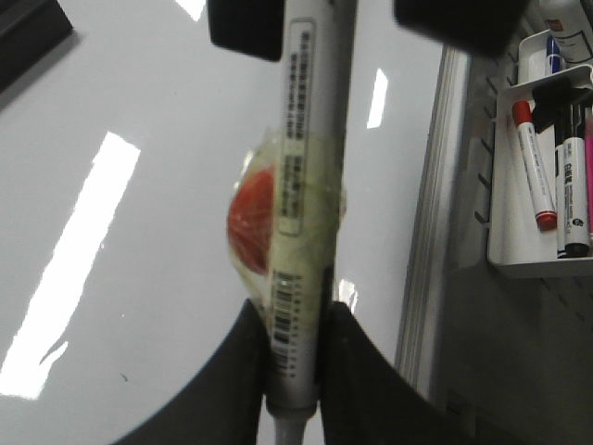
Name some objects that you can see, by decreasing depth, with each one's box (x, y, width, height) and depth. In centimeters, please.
- white plastic tray: [518, 31, 32, 52], 54.3 cm
- blue marker: [546, 36, 16, 40], 50.8 cm
- white plastic tray: [488, 65, 105, 213], 38.6 cm
- red marker: [512, 101, 45, 130], 38.4 cm

